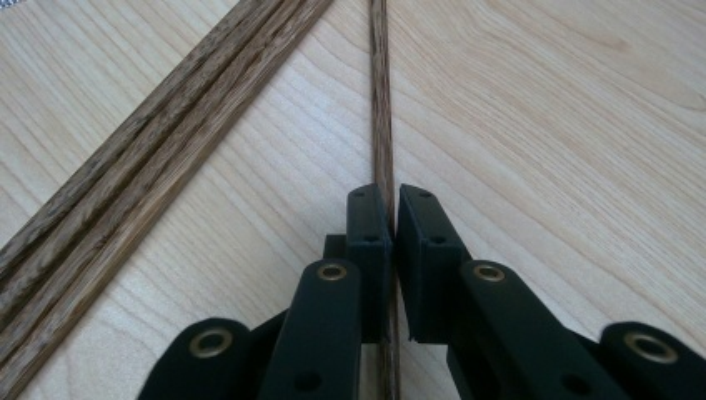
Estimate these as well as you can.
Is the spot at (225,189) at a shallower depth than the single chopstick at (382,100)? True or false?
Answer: true
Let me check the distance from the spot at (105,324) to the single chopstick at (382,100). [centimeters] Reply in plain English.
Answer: The distance separating the spot at (105,324) and the single chopstick at (382,100) is roughly 11.1 centimeters.
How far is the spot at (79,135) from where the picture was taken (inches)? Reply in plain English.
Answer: The estimated depth of the spot at (79,135) from the camera is 4.5 inches.
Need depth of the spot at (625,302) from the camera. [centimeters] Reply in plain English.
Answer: From the lens, the spot at (625,302) is about 11.4 centimeters away.
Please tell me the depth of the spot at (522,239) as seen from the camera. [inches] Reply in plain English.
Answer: The spot at (522,239) is at a depth of 4.7 inches.
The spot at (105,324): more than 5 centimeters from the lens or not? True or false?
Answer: true
